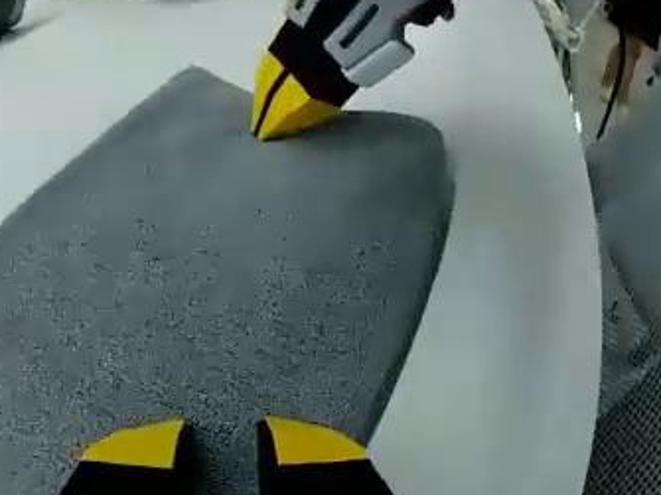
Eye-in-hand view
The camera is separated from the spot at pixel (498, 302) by 18.2 cm.
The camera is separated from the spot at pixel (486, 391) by 15.3 cm.
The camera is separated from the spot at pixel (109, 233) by 16.6 cm.
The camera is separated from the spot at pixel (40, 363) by 12.0 cm.
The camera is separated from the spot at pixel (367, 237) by 18.8 cm.
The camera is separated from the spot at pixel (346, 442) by 9.5 cm.
